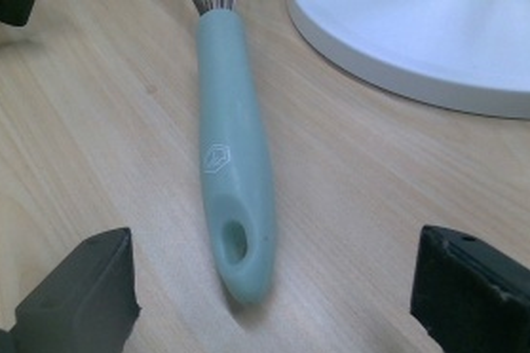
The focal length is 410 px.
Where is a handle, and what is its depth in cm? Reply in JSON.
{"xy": [236, 162], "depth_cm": 13.2}
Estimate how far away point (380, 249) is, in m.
0.136
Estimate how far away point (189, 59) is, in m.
0.207
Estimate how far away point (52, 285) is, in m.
0.071
